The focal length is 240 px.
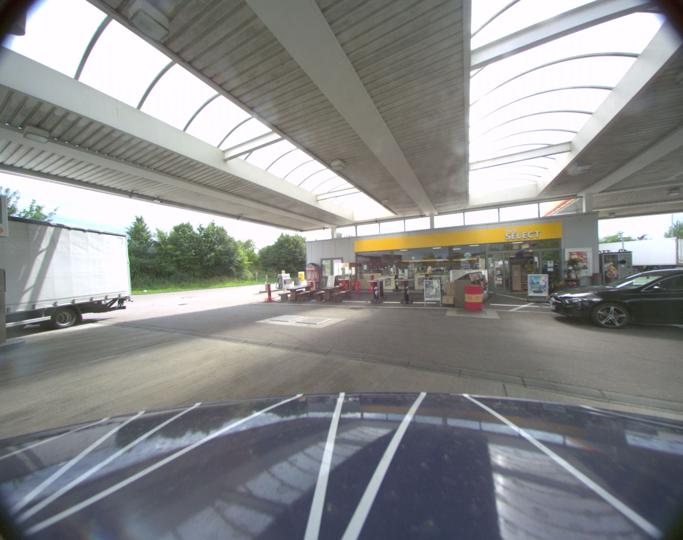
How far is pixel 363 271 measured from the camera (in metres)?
19.3

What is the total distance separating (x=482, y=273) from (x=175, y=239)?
32278mm

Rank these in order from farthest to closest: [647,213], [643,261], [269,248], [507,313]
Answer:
[269,248]
[643,261]
[647,213]
[507,313]

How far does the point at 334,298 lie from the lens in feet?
42.6

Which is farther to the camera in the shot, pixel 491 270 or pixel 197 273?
pixel 197 273

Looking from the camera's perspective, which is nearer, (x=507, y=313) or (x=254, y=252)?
(x=507, y=313)

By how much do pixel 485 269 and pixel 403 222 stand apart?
18.9ft

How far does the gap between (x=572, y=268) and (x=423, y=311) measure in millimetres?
8296

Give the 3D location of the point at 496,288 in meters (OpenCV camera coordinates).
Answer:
(8.84, 0.91, 13.84)

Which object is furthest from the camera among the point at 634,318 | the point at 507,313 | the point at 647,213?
the point at 647,213

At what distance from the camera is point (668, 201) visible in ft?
44.0

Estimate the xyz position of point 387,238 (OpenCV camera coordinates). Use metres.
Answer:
(3.02, -2.31, 16.26)

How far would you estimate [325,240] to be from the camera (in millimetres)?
18509

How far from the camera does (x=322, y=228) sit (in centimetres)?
1873

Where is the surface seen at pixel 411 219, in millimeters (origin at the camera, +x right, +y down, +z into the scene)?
(4532, -3514, 15818)

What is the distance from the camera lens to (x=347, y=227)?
18.0 meters

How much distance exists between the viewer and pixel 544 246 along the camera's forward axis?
589 inches

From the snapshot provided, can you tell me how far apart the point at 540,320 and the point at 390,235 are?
9.88 m

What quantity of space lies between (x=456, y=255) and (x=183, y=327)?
69.2 feet

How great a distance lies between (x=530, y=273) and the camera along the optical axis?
47.8 ft

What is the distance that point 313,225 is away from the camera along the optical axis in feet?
56.1

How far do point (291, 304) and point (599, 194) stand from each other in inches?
642

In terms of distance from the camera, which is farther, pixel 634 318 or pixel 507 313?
pixel 507 313
